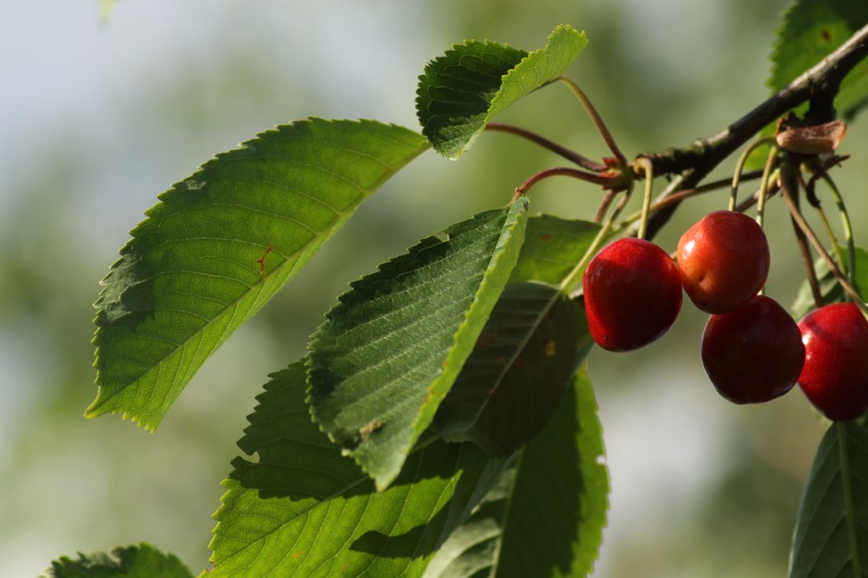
Question: What is the distance between the cluster of cherries at 736,319 and the green leaf at 227,253, measured point to point?
A) 25 millimeters B) 168 millimeters C) 47 millimeters D) 89 millimeters
Answer: D

